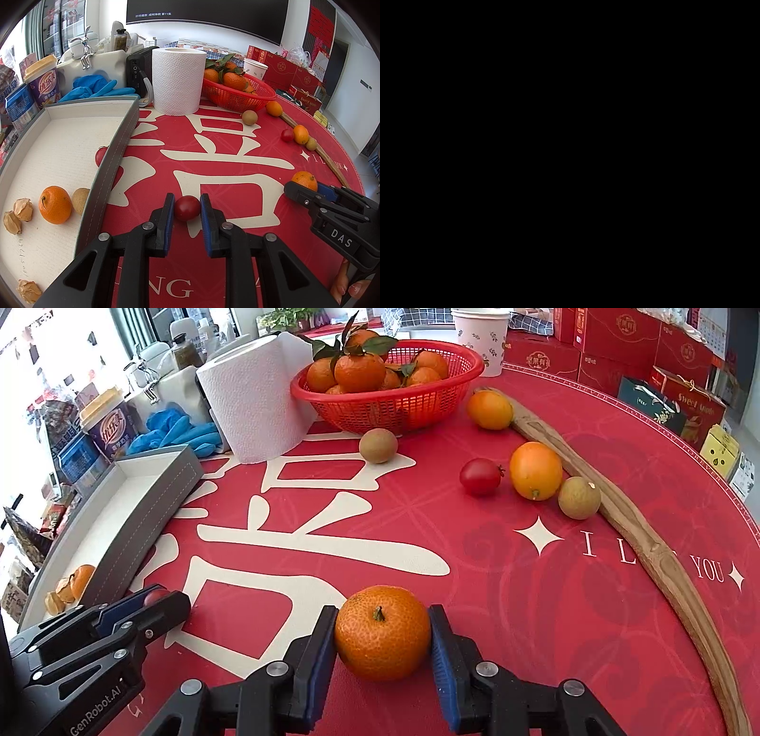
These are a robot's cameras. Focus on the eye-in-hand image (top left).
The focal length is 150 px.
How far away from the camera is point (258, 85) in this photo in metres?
0.27

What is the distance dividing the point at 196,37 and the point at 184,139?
176.7 centimetres

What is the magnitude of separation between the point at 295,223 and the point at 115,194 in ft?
0.63

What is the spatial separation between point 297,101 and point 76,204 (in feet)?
4.99

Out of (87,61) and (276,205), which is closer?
(276,205)

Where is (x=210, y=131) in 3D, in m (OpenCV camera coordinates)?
(0.033, -0.042, 0.197)

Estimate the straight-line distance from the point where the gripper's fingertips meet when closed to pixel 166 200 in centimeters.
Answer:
2.8

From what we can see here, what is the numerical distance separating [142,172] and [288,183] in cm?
15.7

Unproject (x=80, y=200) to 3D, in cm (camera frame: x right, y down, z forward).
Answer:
(-8.3, 3.0, 9.0)

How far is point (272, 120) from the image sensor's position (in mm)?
248

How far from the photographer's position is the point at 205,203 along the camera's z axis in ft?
0.33

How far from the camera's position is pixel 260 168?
0.16 metres

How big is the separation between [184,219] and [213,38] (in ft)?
6.19

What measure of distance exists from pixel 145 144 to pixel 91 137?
0.262 feet

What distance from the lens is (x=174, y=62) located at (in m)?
0.15

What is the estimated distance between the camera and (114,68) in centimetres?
18.8

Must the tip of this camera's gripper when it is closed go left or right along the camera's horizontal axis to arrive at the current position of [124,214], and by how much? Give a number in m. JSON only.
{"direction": "left", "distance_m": 0.053}

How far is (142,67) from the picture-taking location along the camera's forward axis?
0.20 metres

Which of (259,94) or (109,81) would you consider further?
(259,94)

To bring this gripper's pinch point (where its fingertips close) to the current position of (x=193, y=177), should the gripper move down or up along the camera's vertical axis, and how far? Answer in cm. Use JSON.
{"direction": "up", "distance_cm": 1.9}

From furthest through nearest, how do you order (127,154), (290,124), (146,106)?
(290,124) → (146,106) → (127,154)

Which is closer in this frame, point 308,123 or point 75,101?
point 75,101

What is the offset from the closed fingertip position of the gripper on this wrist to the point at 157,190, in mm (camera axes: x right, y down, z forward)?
(-27, -8, 4)

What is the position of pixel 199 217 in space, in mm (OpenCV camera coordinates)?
(12, 49, 120)

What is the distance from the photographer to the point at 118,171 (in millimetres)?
143

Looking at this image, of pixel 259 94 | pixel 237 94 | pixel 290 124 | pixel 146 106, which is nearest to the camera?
pixel 237 94

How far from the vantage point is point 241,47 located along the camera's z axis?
1266 mm
